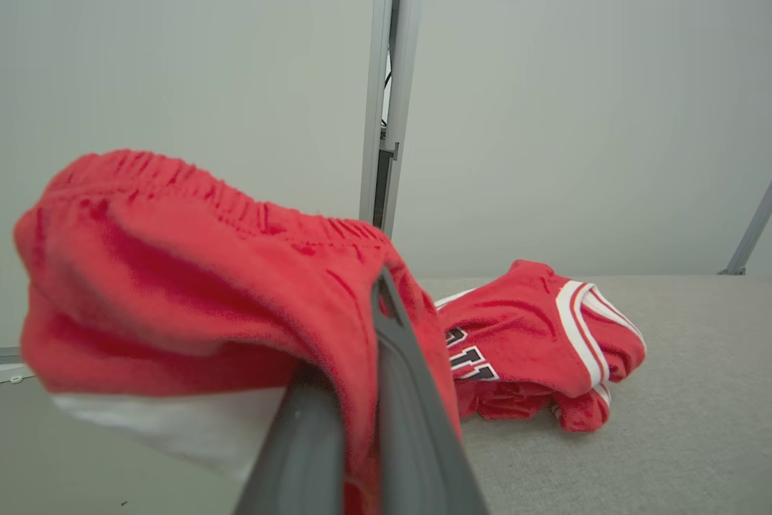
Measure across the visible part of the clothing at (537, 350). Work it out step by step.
True span ≈ 13.1 cm
Edges: (529, 416), (548, 266)
Apparent span = √((548 - 529)² + (416 - 266)²) = 151 px
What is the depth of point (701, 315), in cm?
42.5
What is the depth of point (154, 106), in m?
0.56
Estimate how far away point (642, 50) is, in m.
0.66
